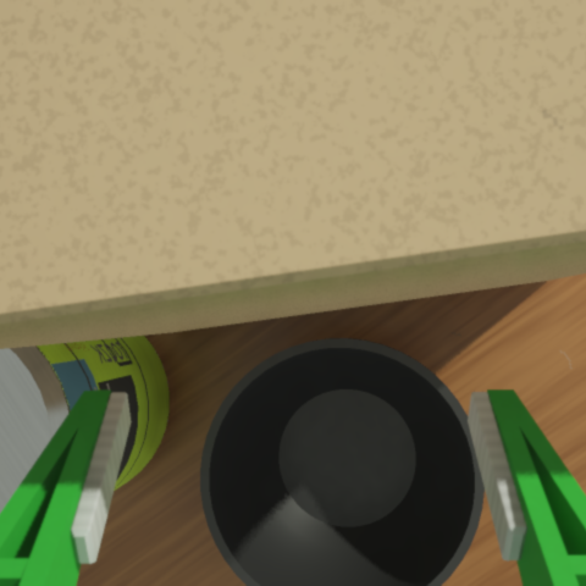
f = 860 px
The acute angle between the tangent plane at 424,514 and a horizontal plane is 54 deg.
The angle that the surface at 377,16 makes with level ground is 0 deg.
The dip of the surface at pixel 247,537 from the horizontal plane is 76 deg.
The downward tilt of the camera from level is 83 deg.
